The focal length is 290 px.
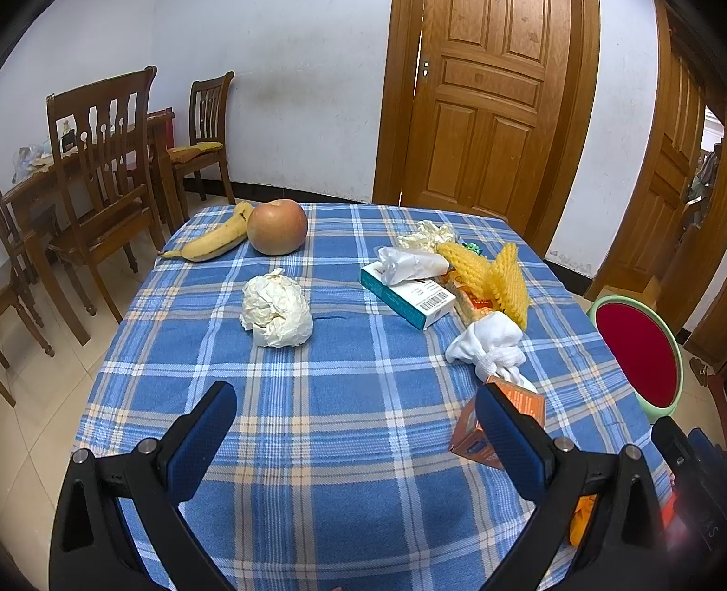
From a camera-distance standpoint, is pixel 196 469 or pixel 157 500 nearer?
pixel 157 500

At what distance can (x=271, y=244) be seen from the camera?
304 mm

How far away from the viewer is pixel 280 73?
3.879ft

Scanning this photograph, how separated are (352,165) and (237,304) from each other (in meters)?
1.363

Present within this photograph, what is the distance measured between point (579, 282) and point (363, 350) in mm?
1582

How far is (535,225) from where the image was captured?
128.6 cm

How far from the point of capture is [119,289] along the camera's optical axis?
1023mm

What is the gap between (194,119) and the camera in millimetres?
1394

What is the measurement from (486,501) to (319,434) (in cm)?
12.5

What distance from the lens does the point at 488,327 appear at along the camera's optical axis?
20.8 cm

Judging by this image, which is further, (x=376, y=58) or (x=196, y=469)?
(x=376, y=58)

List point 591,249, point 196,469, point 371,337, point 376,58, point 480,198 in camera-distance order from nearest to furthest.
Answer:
point 196,469 < point 371,337 < point 376,58 < point 591,249 < point 480,198

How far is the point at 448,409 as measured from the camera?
198 millimetres

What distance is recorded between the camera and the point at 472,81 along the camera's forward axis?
1.097 meters

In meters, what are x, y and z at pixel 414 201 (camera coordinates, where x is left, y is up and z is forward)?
(-0.313, 0.569, 1.655)

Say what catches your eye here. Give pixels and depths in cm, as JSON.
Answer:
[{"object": "orange box", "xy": [523, 401], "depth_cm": 15.7}, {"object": "carton", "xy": [408, 297], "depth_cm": 26.4}, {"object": "white sock", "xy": [491, 350], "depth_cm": 19.8}, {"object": "white paper ball", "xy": [276, 310], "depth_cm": 21.1}, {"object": "bench", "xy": [343, 459], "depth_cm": 16.3}]

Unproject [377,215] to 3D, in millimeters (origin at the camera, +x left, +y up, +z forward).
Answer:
(-22, 125, 437)

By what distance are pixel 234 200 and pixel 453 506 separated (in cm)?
200.3
